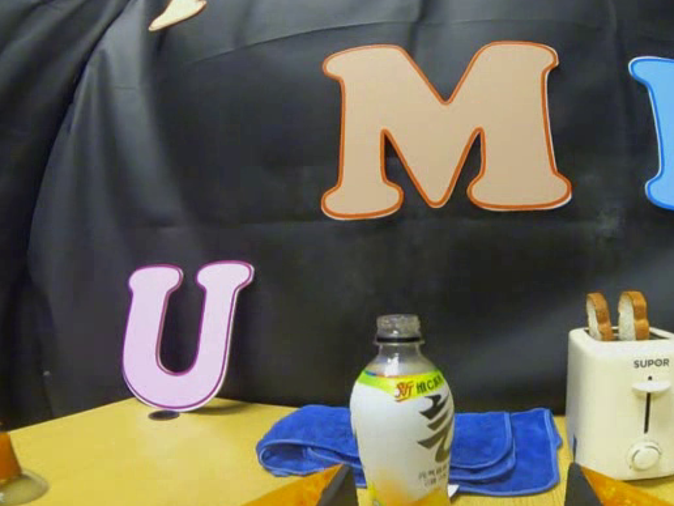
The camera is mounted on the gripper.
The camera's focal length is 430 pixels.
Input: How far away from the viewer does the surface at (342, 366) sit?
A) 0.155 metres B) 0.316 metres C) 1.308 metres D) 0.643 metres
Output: D
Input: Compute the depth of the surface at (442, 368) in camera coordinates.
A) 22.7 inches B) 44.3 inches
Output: A
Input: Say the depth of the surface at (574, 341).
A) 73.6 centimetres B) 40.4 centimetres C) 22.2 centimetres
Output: B
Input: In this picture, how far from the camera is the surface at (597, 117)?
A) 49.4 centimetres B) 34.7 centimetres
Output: A
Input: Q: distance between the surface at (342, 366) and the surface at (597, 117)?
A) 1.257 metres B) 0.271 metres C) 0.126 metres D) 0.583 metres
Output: D
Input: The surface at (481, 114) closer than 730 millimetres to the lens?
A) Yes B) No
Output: A
